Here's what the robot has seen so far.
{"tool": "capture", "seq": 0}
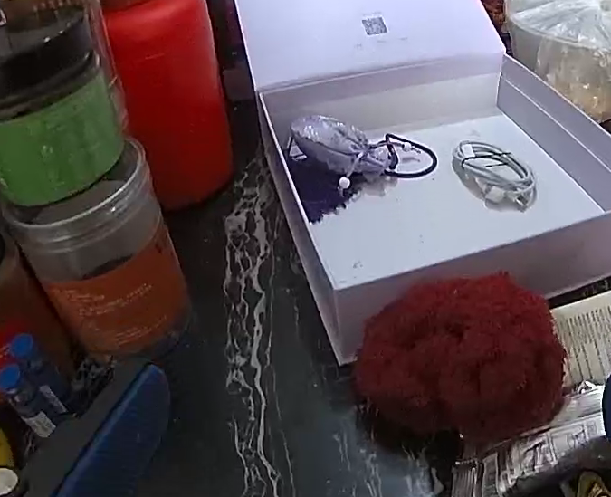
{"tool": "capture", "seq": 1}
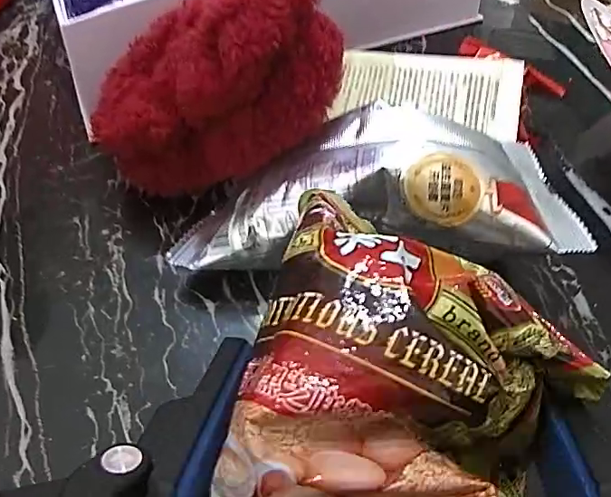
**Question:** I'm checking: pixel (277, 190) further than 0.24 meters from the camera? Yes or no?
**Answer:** no

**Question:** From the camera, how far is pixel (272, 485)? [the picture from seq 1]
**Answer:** 0.075 meters

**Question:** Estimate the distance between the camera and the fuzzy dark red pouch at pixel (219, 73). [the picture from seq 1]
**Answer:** 0.153 meters

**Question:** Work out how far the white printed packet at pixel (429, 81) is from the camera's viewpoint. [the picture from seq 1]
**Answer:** 0.200 meters

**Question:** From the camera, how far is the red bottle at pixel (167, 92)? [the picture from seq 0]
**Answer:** 0.356 meters

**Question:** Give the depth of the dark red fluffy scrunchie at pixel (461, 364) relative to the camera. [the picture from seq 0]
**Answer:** 0.211 meters

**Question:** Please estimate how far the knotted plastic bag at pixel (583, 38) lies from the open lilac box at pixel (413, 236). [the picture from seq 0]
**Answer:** 0.228 meters

